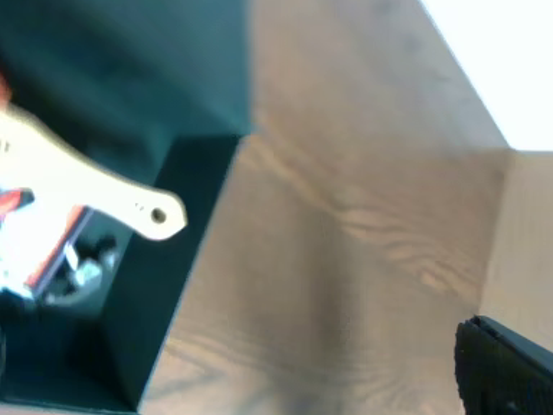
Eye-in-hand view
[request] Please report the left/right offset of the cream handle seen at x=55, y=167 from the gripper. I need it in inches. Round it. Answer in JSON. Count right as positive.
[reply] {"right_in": -4}
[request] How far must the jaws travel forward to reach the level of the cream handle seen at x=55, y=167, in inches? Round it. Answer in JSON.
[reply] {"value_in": 6}
